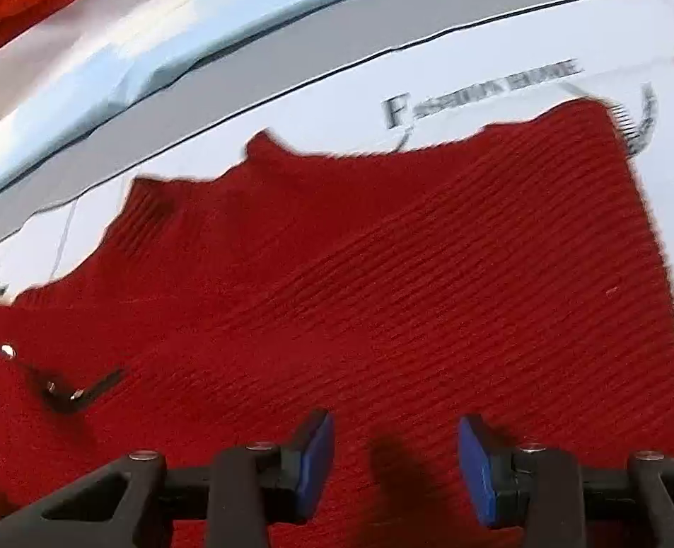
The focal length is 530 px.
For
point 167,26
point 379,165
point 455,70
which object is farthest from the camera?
point 167,26

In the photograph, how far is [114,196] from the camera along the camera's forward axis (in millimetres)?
400

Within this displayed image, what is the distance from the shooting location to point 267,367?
190 mm

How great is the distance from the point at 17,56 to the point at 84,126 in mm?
206

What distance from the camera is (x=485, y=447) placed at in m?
0.10

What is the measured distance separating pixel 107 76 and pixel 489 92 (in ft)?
1.31

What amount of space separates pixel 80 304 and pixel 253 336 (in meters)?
0.18

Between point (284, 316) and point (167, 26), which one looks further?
point (167, 26)

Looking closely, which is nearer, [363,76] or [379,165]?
[379,165]

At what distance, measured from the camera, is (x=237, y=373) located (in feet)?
0.63

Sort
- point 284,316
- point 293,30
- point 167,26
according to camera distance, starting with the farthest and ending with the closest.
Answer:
point 167,26
point 293,30
point 284,316

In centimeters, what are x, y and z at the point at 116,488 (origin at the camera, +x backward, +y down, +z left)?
(-8.0, 3.5, 3.8)

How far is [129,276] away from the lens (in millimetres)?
314

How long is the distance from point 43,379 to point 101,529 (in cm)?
22.4

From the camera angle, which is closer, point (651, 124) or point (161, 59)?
point (651, 124)

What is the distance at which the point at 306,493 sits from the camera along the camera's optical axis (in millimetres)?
90

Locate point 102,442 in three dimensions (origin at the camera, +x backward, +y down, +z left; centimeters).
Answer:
(-21.3, 7.3, 10.7)

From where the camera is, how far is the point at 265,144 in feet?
1.01

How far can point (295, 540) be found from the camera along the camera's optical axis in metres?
0.15

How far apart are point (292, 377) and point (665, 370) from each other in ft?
0.40

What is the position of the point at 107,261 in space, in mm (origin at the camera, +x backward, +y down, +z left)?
(-326, -9, 150)

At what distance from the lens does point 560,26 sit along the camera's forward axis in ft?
0.96
